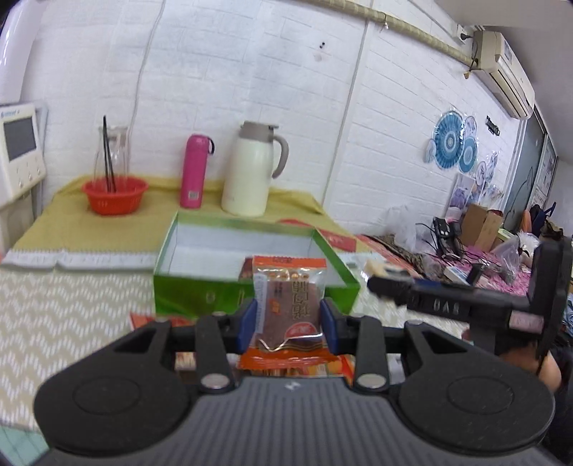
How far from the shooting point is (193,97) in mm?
635

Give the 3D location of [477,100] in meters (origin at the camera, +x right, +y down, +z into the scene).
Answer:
(1.059, -0.801, 1.130)

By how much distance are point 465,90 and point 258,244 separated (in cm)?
138.0

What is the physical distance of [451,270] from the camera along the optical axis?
876mm

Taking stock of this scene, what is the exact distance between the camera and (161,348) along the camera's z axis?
7.1 cm

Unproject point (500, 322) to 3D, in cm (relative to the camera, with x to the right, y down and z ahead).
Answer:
(15.3, 6.3, 14.8)

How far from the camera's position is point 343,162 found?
0.940 metres

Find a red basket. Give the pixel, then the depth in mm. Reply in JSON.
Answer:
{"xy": [116, 196], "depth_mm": 494}

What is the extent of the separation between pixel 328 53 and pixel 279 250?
67.9 centimetres

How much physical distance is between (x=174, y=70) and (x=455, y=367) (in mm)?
812

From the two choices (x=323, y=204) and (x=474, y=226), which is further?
(x=474, y=226)

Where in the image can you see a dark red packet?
(246, 269)

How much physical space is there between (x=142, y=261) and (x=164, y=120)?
442 millimetres

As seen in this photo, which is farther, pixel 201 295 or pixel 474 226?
pixel 474 226

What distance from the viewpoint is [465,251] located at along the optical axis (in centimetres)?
117.6

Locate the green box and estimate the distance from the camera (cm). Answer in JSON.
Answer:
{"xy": [201, 293], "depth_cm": 30.7}

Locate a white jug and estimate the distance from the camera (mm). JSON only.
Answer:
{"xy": [254, 172], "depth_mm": 697}

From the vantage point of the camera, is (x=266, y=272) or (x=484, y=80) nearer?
(x=266, y=272)

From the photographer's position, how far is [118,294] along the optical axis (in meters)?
0.317

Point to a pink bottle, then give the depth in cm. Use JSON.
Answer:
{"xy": [193, 172], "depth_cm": 66.2}

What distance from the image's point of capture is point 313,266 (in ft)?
0.550

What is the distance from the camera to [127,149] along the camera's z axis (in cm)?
61.3
